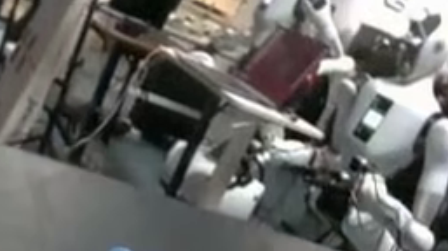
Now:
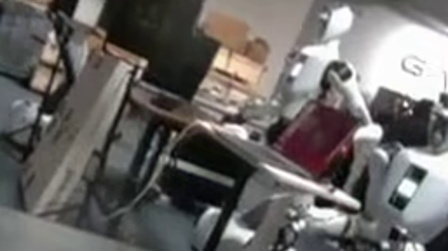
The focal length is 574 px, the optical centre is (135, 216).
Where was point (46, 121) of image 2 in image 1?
[10, 48]
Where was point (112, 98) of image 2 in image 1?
[74, 23]
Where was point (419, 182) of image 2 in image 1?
[384, 113]
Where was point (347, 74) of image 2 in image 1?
[321, 2]
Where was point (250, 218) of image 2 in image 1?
[217, 151]
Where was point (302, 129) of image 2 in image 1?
[269, 57]
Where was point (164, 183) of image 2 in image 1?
[136, 118]
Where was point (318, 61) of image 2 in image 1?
out of view
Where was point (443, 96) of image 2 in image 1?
[413, 23]
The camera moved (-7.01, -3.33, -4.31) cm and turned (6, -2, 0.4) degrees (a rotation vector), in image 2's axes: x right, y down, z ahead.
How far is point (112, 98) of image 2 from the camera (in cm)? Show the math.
In image 1: (74, 23)
Lens distortion: small
Without the rotation = (74, 23) rotated by (-6, 2, -0.4) degrees = (95, 89)
Shift in x = 95 - 112 = -17 px
Pixels from centre = 95 - 135 = -40 px
Depth = (focal length * move right - pixels from centre * move ahead) / shift = (574 * (-7.01) - (-40) * (-4.31)) / (-17) = (-4023.74 - 172.4) / (-17) = -4196.14 / (-17) = 246.8 cm
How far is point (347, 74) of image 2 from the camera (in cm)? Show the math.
In image 1: (321, 2)
Lens distortion: small
Without the rotation = (321, 2) rotated by (-6, 2, -0.4) degrees = (336, 65)
Shift in x = 336 - 347 = -11 px
Pixels from centre = 336 - 135 = 201 px
Depth = (focal length * move right - pixels from centre * move ahead) / shift = (574 * (-7.01) - 201 * (-4.31)) / (-11) = (-4023.74 - (-866.31)) / (-11) = -3157.43 / (-11) = 287.0 cm
